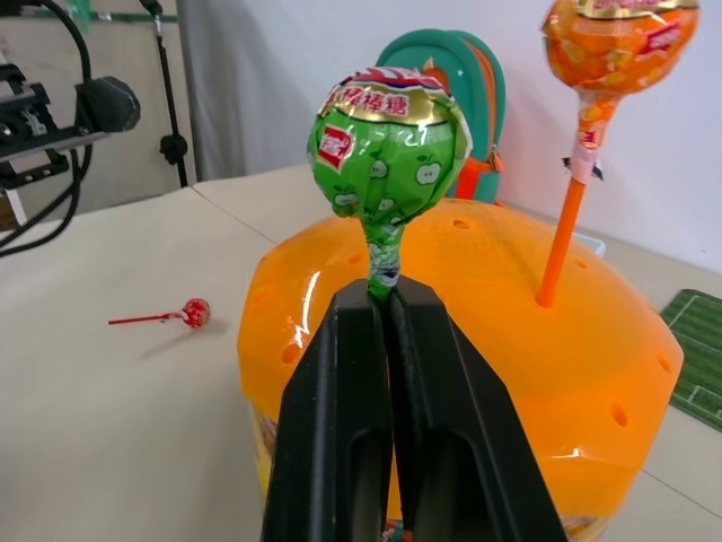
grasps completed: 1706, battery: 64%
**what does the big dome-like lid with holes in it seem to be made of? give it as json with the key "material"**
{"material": "plastic"}

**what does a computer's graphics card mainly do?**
renders images for the display

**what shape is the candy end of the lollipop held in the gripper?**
it's round, like a ball.

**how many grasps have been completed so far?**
1706 grasps

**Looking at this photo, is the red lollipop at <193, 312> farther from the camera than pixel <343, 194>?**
yes

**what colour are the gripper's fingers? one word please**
black

